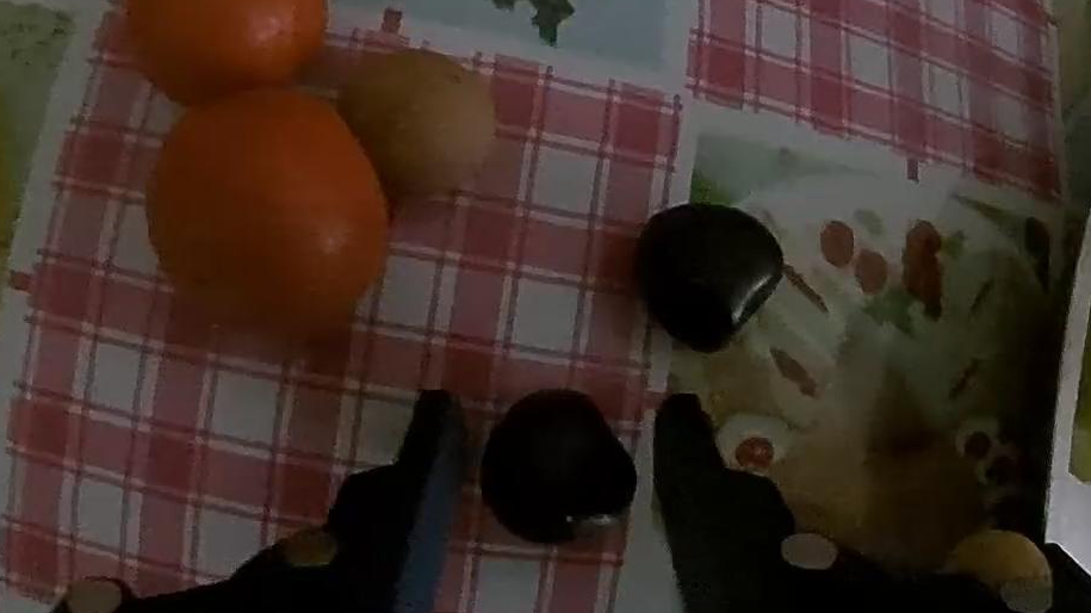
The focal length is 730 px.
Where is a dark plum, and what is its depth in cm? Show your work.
Location: (558, 465)
Edges: (510, 408), (586, 524)
Apparent size = √((586 - 510)² + (524 - 408)²) = 139 px
Actual size ≈ 2.3 cm
Depth = focal length · actual size / apparent size = 730 · 2.3 / 139 = 12.1 cm
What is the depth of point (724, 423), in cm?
14.2
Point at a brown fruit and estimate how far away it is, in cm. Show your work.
Location: (419, 123)
Edges: (385, 50), (467, 188)
Apparent size = √((467 - 385)² + (188 - 50)²) = 161 px
Actual size ≈ 2.7 cm
Depth = focal length · actual size / apparent size = 730 · 2.7 / 161 = 12.2 cm
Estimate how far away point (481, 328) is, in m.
0.135
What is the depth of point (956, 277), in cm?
16.1
